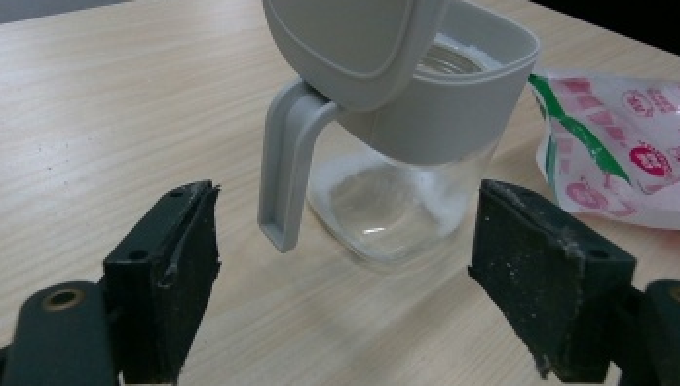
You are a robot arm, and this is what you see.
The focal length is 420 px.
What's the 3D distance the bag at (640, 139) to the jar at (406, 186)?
Approximately 13.0 centimetres
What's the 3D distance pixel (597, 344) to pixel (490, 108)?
Approximately 9.9 centimetres
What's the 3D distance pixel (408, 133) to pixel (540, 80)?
Approximately 15.1 centimetres
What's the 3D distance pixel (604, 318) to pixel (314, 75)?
Approximately 10.7 centimetres
